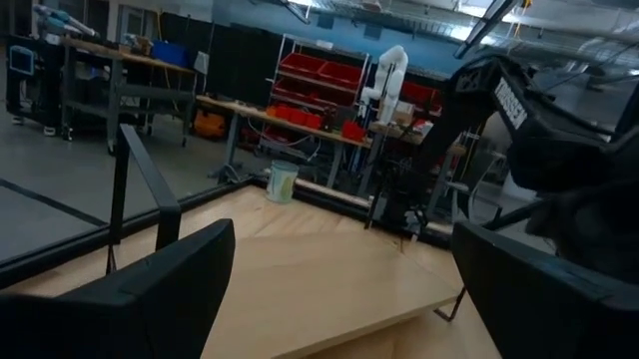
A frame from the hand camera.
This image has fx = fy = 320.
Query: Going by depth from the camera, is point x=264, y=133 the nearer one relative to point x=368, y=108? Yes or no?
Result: no
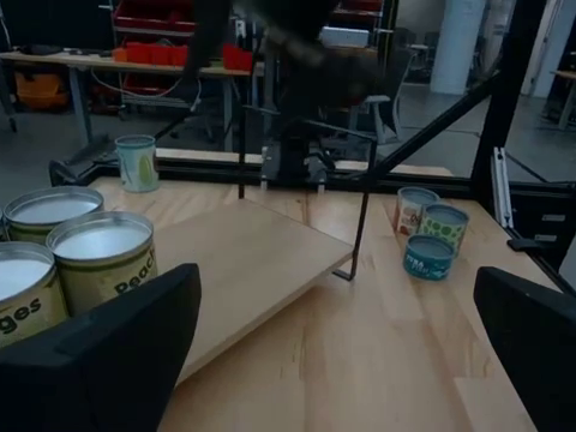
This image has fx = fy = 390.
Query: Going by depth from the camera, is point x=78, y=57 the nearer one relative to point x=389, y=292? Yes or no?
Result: no
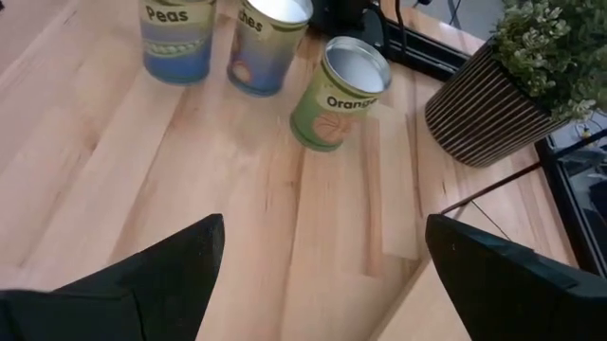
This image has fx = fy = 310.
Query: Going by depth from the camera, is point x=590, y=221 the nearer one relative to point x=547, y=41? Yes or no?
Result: no
